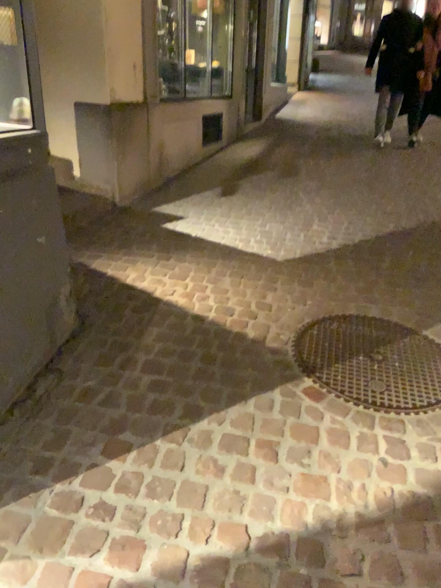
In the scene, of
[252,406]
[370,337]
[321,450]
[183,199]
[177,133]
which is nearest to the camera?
[321,450]

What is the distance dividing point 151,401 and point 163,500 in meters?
0.44

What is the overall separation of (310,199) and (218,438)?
2.70m

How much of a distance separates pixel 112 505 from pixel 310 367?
38.8 inches

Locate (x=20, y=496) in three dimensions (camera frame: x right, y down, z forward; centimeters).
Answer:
(-60, 63, 147)

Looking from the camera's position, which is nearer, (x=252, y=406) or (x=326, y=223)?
(x=252, y=406)

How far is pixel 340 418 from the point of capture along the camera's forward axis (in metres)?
1.82

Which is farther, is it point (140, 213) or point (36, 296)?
point (140, 213)

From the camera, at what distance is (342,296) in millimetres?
2648

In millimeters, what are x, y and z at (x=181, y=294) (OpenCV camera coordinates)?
(-202, 34, 2590)

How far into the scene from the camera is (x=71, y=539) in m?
1.35

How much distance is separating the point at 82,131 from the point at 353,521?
11.4ft

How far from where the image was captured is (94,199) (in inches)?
155

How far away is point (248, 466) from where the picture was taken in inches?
62.8

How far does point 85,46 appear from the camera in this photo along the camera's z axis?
144 inches

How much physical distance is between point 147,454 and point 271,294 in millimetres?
1259

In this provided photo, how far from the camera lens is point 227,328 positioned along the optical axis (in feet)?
7.60

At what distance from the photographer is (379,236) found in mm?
3443

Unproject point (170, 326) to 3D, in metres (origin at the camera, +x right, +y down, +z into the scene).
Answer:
(-0.23, 0.18, 2.31)

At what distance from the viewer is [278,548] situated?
134cm

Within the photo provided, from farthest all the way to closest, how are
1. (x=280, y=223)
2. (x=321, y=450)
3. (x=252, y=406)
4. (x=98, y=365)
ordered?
1. (x=280, y=223)
2. (x=98, y=365)
3. (x=252, y=406)
4. (x=321, y=450)

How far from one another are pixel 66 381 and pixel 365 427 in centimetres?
116

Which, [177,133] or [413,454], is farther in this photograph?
[177,133]
